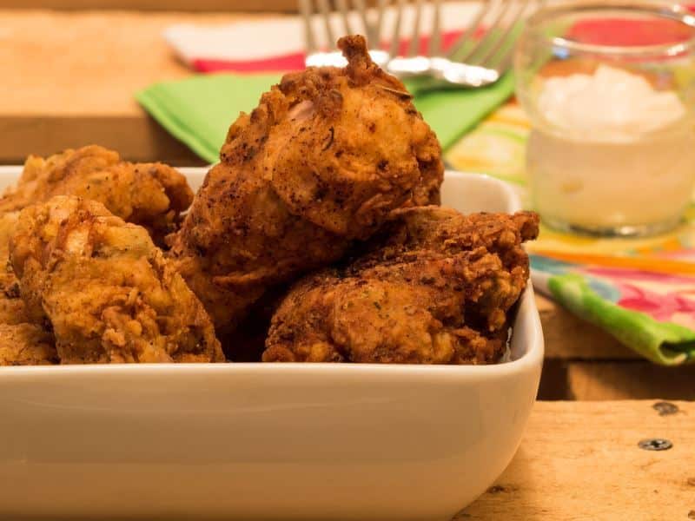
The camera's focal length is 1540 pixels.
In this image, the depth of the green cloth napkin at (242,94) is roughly 85 centimetres.
